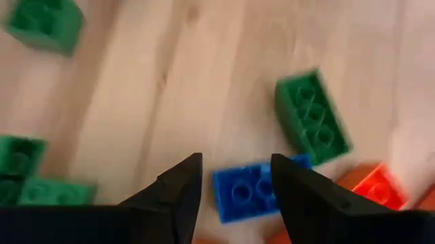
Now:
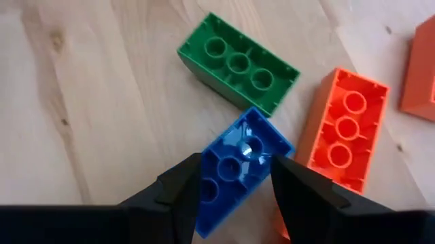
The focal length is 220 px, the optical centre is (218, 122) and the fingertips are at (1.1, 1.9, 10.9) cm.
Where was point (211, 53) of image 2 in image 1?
[299, 96]
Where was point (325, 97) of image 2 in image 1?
[358, 180]
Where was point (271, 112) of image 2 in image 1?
[319, 162]
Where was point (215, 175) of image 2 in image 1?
[254, 185]
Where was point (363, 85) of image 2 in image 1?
[390, 188]
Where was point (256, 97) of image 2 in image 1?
[314, 145]
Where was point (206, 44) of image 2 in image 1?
[300, 89]
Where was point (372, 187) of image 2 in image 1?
out of view
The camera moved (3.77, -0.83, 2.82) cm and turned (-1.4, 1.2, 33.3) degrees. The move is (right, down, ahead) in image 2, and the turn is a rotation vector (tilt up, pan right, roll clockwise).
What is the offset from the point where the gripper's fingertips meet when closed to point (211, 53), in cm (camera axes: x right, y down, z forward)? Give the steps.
Match in image 1: (299, 96)
Lens distortion: small
With the camera's turn undone = (299, 96) rotated by (1.4, -1.2, -33.3) degrees = (266, 52)
Shift in x = 266 - 211 = 55 px
Pixels from centre = 266 - 218 = 48 px
Depth = (focal length × move right - pixels from centre × move ahead) / shift = (220 × 3.77 - 48 × 2.82) / 55 = (829.4 - 135.36) / 55 = 694.04 / 55 = 12.6 cm
Right of the camera = (x - centre x) × depth / focal length = (211 - 218) × 12.6 / 220 = -0.4 cm
Down from the camera = (y - centre y) × depth / focal length = (53 - 122) × 12.6 / 220 = -4.0 cm
From the fingertips = (right, down, depth) - fingertips = (-0.4, -4.0, 12.6) - (1.1, 1.9, 10.9) = (-1.5, -5.9, 1.7) cm
Between the fingers? no
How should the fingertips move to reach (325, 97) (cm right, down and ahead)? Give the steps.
Match in image 1: (358, 180)
Lens distortion: small
With the camera's turn undone = (358, 180) rotated by (1.4, -1.2, -33.3) degrees = (359, 90)
Shift in x = 359 - 325 = 34 px
Pixels from centre = 359 - 218 = 141 px
Depth = (focal length × move right - pixels from centre × move ahead) / shift = (220 × 3.77 - 141 × 2.82) / 34 = (829.4 - 397.62) / 34 = 431.78 / 34 = 12.7 cm
Right of the camera = (x - centre x) × depth / focal length = (325 - 218) × 12.7 / 220 = 6.2 cm
Down from the camera = (y - centre y) × depth / focal length = (97 - 122) × 12.7 / 220 = -1.4 cm
From the fingertips = (right, down, depth) - fingertips = (6.2, -1.4, 12.7) - (1.1, 1.9, 10.9) = (5.1, -3.3, 1.8) cm
Between the fingers? no
